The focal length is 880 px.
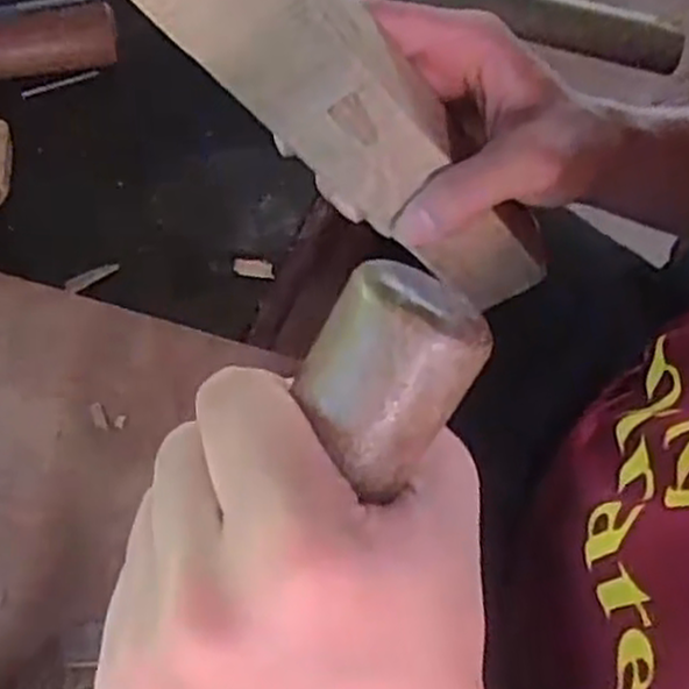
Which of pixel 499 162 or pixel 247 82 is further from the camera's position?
pixel 499 162

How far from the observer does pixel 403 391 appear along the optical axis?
178mm

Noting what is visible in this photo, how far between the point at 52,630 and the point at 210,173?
0.744ft

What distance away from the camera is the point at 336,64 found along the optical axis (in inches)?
11.61

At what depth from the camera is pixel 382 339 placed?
0.17 metres

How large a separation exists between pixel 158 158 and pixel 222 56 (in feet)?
0.51

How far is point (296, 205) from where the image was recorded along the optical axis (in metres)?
0.44

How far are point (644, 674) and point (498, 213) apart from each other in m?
0.17

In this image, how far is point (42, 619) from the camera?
0.32 metres

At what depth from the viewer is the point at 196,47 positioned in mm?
284

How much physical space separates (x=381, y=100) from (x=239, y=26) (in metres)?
0.06

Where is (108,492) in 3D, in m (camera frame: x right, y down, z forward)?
(-0.093, 0.057, 0.341)

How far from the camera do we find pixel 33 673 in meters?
0.32

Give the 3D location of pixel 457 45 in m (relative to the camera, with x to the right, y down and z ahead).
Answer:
(0.044, -0.117, 0.339)

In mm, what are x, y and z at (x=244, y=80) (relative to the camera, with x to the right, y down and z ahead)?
(-35, -92, 296)

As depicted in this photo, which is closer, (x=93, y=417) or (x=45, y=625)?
(x=45, y=625)

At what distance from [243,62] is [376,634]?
0.637 feet

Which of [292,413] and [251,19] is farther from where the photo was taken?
[251,19]

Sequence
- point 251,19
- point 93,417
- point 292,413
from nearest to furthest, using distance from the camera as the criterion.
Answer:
point 292,413 → point 251,19 → point 93,417

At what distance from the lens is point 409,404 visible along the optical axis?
0.589 feet

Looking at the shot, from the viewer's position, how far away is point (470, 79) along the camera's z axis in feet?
1.14

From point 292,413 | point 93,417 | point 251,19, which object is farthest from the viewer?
point 93,417

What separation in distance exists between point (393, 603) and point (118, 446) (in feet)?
0.66
